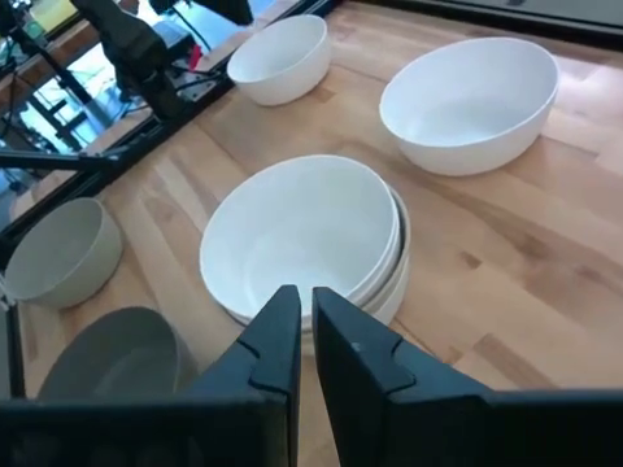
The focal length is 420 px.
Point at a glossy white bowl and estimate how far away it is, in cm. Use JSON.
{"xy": [66, 253], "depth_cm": 60.8}
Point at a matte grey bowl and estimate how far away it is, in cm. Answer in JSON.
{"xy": [127, 361], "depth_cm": 44.2}
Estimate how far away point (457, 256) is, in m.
0.368
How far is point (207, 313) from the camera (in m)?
0.446
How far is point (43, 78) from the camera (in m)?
1.584
